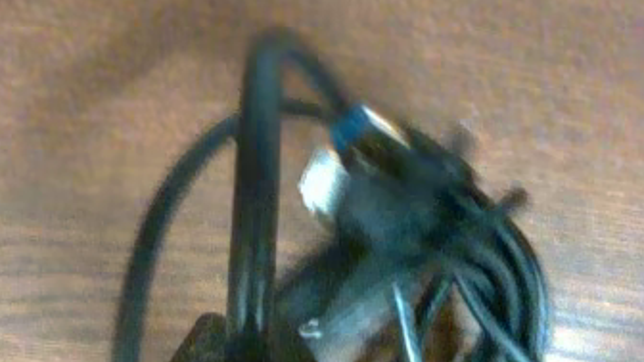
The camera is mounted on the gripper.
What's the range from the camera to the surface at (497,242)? About 20 cm.
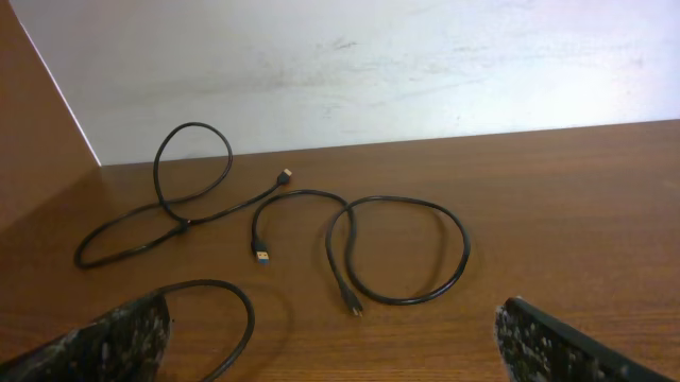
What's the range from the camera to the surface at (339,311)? About 31 cm.
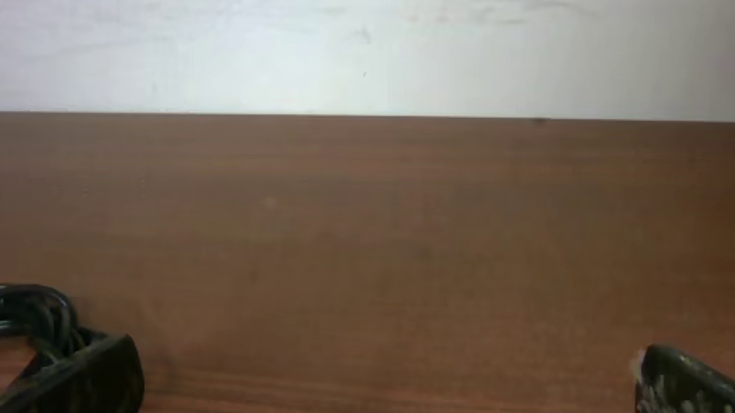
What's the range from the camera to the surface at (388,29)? About 57 cm.
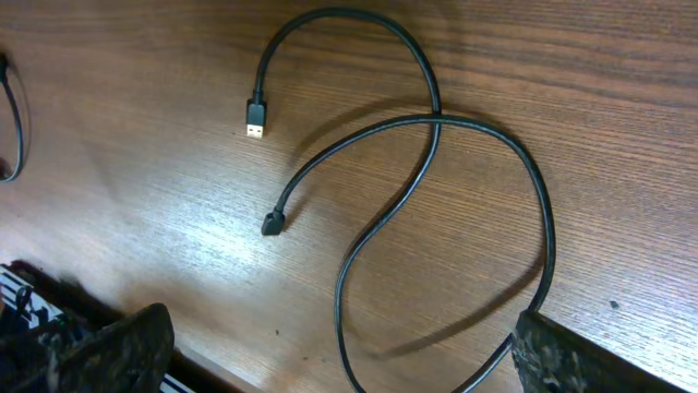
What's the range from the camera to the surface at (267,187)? About 30 cm.
